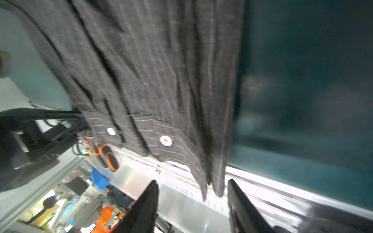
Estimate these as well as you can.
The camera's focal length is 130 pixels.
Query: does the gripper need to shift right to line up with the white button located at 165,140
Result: no
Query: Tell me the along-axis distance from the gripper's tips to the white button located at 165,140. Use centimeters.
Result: 5.3 centimeters
